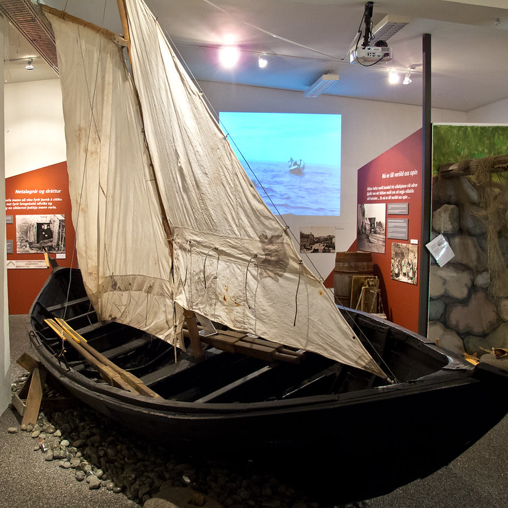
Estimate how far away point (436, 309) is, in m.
4.660
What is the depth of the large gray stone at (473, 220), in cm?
457.4
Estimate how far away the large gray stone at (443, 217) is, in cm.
457.8
